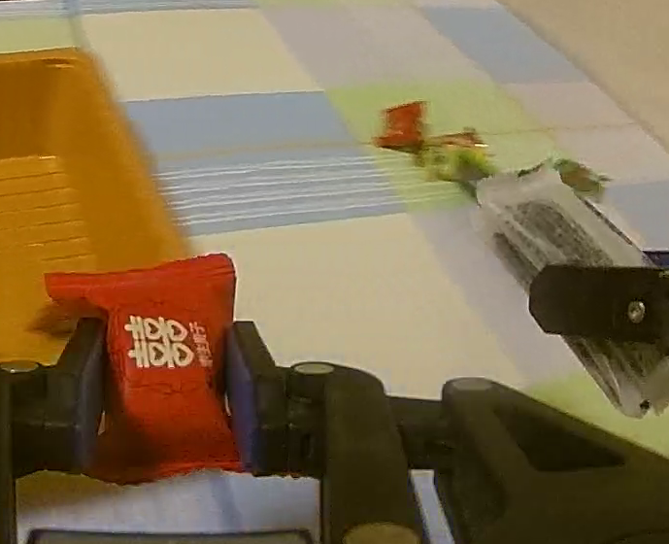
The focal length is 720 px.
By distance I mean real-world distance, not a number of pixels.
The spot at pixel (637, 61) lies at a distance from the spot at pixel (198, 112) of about 0.416 m.
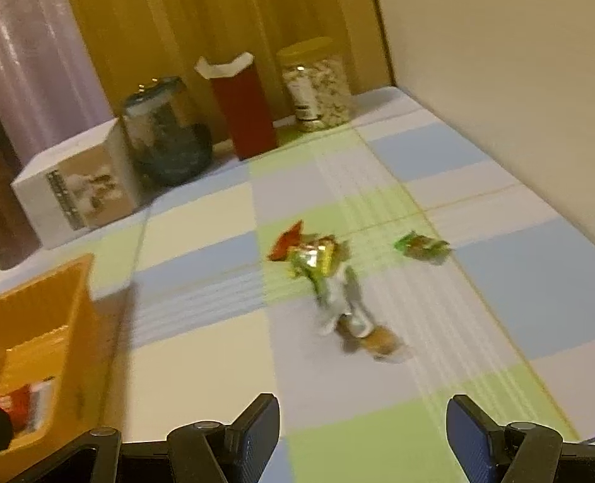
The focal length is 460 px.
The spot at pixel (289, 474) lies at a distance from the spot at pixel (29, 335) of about 0.419 m.
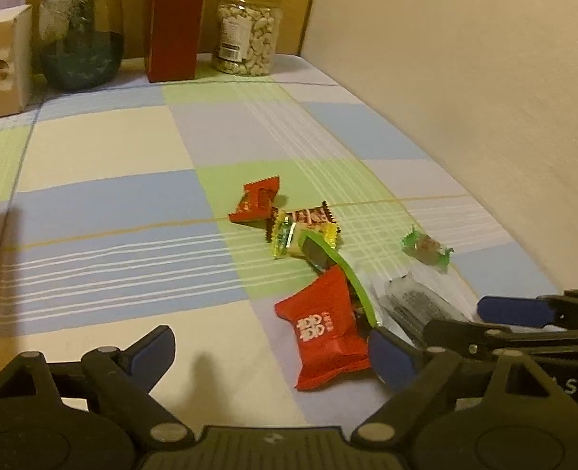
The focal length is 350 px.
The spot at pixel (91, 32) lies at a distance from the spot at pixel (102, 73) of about 0.064 m.
